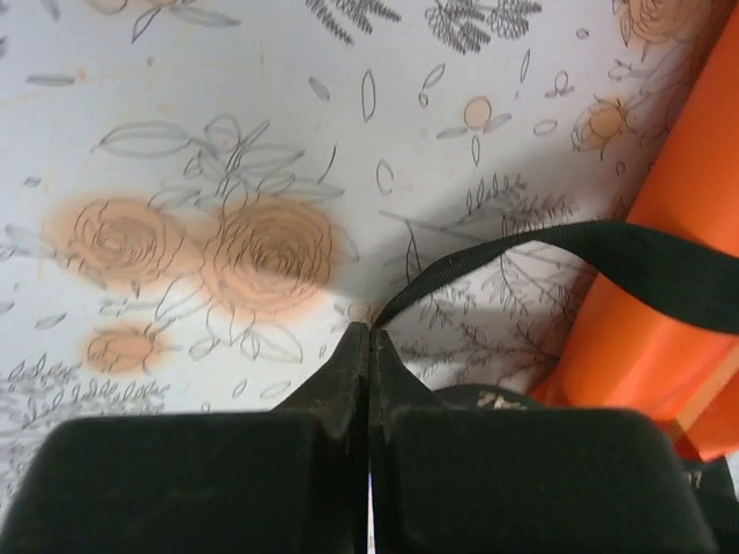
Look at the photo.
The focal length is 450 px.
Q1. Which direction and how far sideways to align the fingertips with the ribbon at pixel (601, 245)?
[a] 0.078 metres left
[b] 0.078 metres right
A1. b

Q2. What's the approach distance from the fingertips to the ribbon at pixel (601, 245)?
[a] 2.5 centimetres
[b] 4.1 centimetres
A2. a

